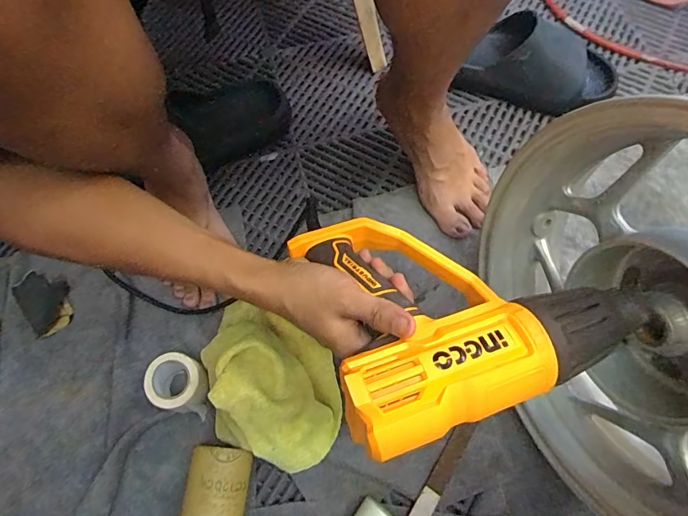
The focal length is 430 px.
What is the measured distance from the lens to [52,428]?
531 millimetres

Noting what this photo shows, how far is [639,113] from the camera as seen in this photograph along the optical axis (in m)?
0.28

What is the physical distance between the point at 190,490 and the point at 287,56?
2.095 ft

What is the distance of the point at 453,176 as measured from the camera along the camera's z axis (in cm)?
56.9

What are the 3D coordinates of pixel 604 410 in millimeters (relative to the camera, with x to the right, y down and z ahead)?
(269, 158, 440)

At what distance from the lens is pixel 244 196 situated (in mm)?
619

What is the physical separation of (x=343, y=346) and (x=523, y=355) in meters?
0.13

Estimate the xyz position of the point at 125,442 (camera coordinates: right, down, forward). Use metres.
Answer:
(-0.256, 0.216, 0.498)

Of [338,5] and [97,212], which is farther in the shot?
[338,5]

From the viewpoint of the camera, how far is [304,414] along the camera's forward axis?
0.45 m

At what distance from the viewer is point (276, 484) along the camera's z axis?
49.2 cm

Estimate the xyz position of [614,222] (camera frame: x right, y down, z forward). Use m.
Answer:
(0.242, -0.032, 0.380)

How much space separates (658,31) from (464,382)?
75.6 centimetres

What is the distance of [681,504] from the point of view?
352 millimetres

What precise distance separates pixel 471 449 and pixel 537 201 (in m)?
0.28

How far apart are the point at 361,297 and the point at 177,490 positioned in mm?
359

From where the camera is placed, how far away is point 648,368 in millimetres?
395

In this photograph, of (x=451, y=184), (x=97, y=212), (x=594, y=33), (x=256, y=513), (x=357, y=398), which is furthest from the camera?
(x=594, y=33)

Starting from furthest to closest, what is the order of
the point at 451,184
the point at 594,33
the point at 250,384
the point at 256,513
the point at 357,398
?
the point at 594,33 > the point at 451,184 > the point at 256,513 > the point at 250,384 > the point at 357,398

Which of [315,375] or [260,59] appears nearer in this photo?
[315,375]

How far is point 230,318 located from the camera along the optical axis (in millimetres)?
523

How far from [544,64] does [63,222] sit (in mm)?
614

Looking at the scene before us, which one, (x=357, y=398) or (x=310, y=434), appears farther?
(x=310, y=434)
